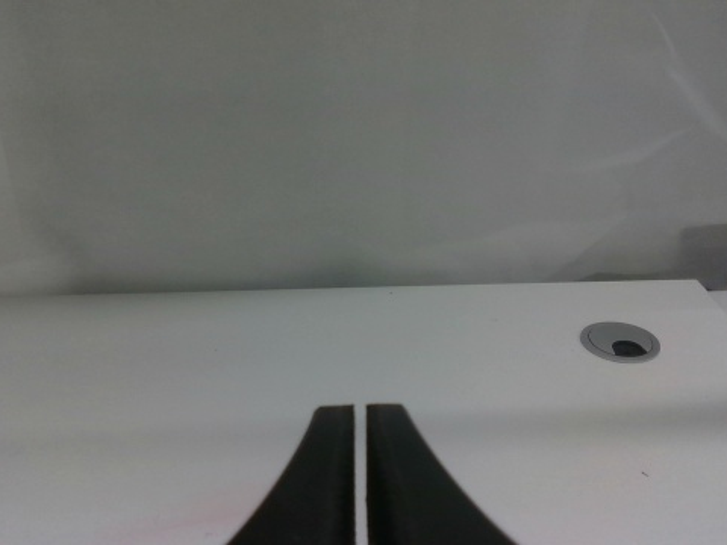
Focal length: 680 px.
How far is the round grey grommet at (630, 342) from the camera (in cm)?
50.3
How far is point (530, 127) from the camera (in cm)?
56.4
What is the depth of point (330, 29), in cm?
51.8
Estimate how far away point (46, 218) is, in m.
0.589
